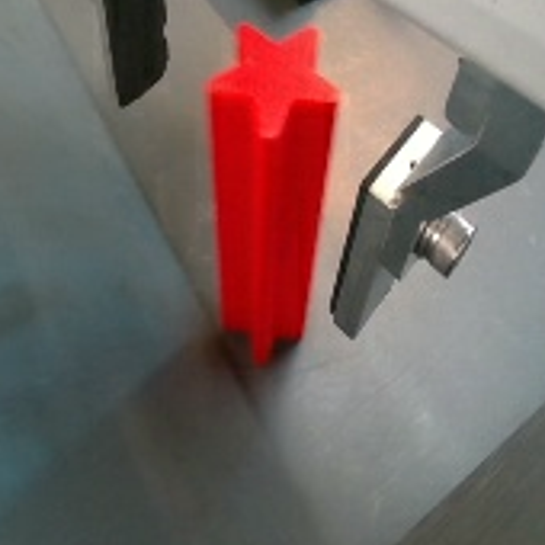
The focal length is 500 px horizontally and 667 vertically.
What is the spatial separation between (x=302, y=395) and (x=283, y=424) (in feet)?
0.04

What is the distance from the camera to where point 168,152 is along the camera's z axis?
0.26 m

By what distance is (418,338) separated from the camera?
0.22 meters

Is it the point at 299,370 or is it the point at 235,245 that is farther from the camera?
the point at 299,370

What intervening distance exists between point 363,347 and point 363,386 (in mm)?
13

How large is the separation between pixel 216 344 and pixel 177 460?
5.5cm

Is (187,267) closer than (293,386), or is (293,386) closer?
(293,386)

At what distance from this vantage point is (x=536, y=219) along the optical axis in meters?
0.25

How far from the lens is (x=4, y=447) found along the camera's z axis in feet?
0.37

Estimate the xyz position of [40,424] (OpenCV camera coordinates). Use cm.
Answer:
(-6.0, 3.0, 12.3)

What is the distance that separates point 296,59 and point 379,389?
0.365ft

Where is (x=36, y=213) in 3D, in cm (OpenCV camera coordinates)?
(-8.5, -1.6, 17.1)

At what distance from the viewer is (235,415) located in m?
0.18

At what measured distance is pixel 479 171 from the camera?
0.10m

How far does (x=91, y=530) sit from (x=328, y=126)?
0.10 m

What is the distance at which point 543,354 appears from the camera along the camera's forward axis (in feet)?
0.71

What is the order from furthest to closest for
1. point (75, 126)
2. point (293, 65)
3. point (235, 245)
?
point (75, 126) > point (235, 245) > point (293, 65)

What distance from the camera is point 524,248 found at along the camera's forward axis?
239 mm

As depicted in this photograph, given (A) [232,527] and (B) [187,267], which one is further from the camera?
(B) [187,267]

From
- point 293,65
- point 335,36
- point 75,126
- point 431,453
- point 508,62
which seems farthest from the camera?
point 335,36

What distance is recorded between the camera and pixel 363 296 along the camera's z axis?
5.47 inches

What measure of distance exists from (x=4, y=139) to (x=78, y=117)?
0.182ft

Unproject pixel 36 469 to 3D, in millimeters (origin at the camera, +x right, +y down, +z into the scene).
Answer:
(-57, 36, 116)
